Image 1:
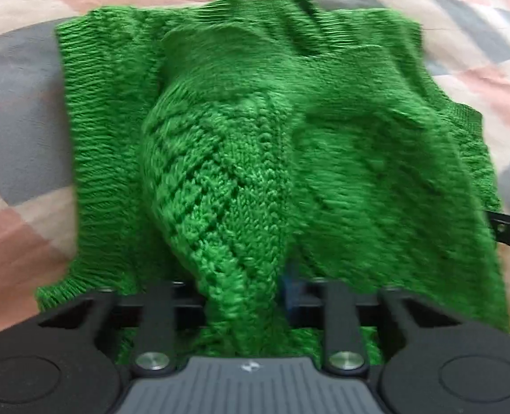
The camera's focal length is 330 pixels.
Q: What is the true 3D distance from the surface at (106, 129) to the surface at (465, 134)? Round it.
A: ~10 inches
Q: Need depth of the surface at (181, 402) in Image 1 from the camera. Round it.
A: ~2 inches
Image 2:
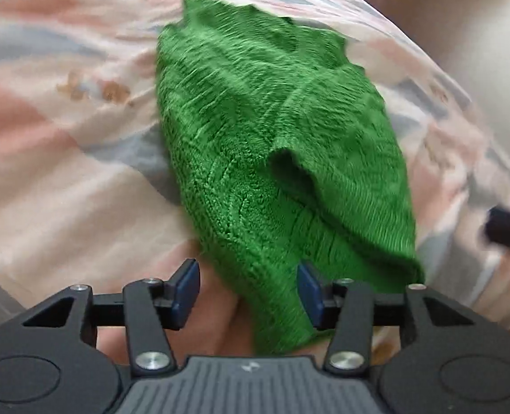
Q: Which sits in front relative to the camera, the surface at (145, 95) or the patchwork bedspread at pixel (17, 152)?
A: the patchwork bedspread at pixel (17, 152)
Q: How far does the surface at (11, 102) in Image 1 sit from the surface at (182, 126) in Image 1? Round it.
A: ~5 inches
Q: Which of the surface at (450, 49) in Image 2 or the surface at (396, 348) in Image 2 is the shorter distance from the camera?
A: the surface at (396, 348) in Image 2
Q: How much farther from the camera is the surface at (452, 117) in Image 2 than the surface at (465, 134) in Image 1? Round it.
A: 10 inches
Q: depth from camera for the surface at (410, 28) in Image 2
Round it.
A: ~76 inches
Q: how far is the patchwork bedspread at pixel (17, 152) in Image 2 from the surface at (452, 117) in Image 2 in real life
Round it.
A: ~23 inches
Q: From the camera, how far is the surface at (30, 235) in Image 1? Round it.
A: ~6 inches
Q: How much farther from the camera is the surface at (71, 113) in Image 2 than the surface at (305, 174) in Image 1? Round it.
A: 3 inches
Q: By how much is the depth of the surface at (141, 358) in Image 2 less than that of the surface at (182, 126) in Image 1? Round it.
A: 3 inches
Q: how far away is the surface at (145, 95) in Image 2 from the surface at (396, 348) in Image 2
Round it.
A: ~12 inches
